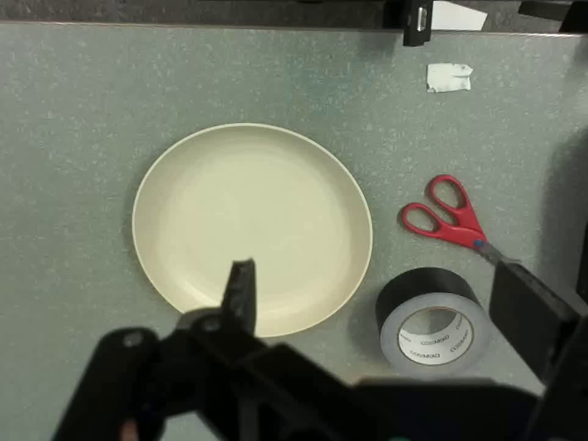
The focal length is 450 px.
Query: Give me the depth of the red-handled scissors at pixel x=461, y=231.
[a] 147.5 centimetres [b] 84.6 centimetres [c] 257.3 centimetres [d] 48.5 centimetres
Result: d
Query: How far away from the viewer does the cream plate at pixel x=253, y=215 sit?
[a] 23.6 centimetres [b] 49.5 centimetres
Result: b
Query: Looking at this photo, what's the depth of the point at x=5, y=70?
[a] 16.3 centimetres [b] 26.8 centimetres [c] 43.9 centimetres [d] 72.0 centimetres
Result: c
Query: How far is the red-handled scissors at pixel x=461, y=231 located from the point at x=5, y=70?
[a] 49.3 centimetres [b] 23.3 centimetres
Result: a
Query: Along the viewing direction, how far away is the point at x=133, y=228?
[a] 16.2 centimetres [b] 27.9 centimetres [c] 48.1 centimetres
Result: c
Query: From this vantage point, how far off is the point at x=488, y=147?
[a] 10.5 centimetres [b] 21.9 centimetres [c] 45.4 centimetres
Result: c
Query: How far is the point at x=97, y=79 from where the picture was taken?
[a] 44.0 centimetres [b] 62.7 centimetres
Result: a
